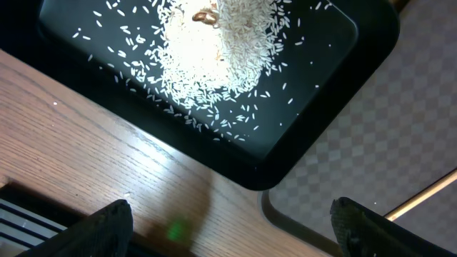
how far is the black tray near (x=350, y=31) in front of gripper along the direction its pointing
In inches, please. Roughly 6.1 in.
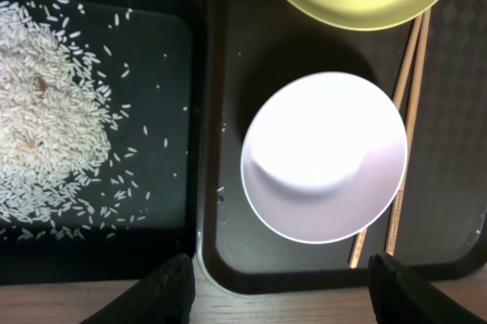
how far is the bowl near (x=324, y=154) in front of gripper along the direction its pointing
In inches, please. Roughly 6.3 in.
